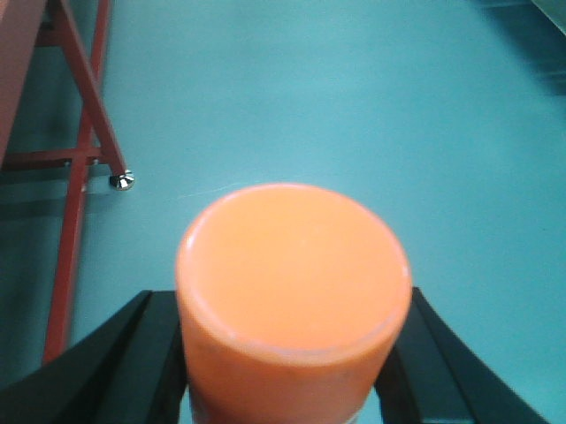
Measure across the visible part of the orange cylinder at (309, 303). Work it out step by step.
Actual size ≈ 4.9 cm
Opposite edges: (178, 303), (409, 303)
Apparent size = 409 - 178 = 231 px
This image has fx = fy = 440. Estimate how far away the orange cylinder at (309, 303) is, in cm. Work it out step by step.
Distance = focal length · actual size / apparent size = 440 · 4.9 / 231 = 9.3 cm
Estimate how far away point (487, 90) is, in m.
1.709
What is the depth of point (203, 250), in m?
0.098
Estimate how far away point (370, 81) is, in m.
1.737
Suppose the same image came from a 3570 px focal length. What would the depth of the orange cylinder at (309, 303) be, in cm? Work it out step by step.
Distance = focal length · actual size / apparent size = 3570 · 4.9 / 231 = 75.7 cm
